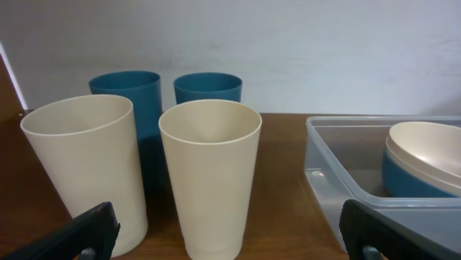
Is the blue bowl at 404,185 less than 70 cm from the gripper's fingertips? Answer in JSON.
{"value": true}

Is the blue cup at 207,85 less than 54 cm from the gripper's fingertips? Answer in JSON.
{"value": true}

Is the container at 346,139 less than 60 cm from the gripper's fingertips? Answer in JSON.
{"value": true}

